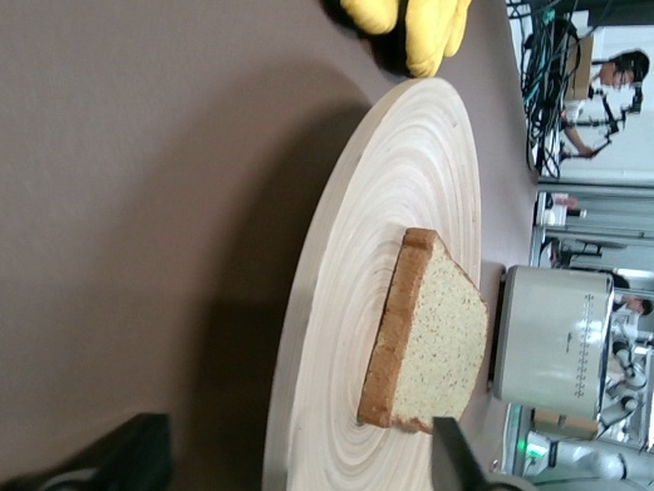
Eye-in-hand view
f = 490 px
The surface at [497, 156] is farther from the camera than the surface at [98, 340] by 0.578 m.
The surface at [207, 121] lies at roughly 0.155 m from the camera.
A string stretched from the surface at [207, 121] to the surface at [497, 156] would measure 0.627 m.
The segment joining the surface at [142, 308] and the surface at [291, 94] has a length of 0.105 m.
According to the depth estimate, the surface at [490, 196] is 0.666 m from the camera.
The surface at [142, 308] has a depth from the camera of 0.138 m.
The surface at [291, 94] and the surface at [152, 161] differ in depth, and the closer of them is the surface at [152, 161].
